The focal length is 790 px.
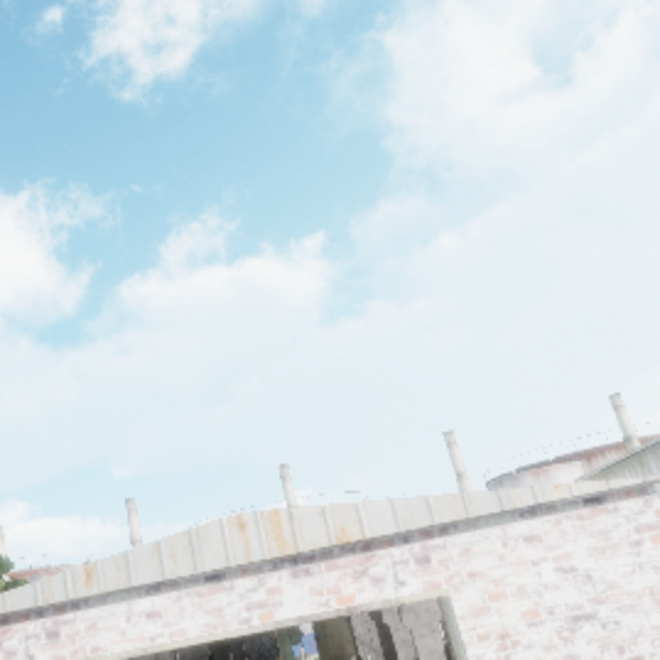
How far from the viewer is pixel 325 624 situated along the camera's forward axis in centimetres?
5714

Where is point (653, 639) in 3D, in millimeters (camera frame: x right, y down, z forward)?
(4493, 4519, 12339)

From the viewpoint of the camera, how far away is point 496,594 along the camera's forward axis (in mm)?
12459

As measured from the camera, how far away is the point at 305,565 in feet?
41.0

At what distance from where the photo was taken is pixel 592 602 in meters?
12.5

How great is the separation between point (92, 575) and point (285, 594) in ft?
10.2

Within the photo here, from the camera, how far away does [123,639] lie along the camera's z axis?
1202cm

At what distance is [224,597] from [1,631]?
3.73 m

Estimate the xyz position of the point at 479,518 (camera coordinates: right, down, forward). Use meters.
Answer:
(2.17, 2.99, 12.83)

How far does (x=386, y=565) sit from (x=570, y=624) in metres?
2.72

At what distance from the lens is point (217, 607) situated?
12.2 m

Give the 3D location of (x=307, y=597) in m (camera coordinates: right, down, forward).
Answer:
(-0.46, 4.22, 12.34)

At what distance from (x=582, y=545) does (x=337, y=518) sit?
368 cm

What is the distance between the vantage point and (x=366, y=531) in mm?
12476

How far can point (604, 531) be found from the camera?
1283 cm

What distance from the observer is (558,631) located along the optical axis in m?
12.3

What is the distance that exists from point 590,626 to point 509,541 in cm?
158
